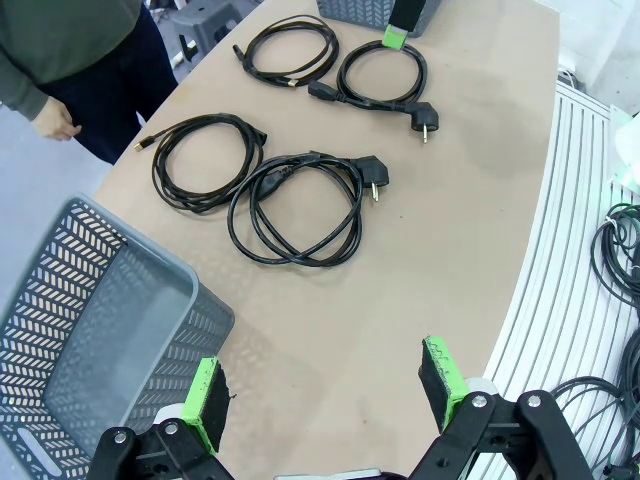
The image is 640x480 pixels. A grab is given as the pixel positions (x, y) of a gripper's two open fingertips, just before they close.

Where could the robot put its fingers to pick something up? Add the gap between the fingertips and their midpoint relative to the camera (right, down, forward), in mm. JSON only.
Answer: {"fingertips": [[246, 229], [279, 219]], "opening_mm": 42, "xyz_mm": [-69, -24, 437]}

